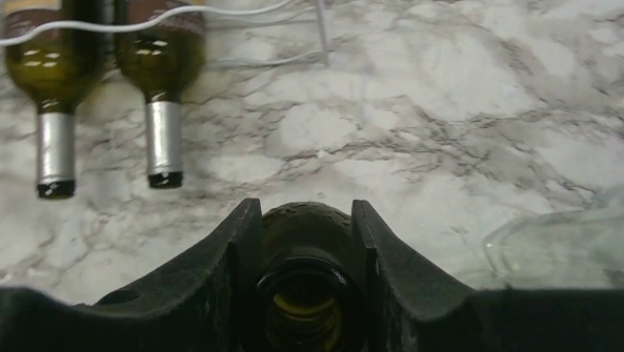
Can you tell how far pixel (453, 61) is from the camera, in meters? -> 0.410 meters
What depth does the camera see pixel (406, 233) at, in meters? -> 0.395 meters
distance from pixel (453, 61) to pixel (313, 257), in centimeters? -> 34.5 centimeters
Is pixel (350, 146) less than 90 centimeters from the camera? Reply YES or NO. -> YES
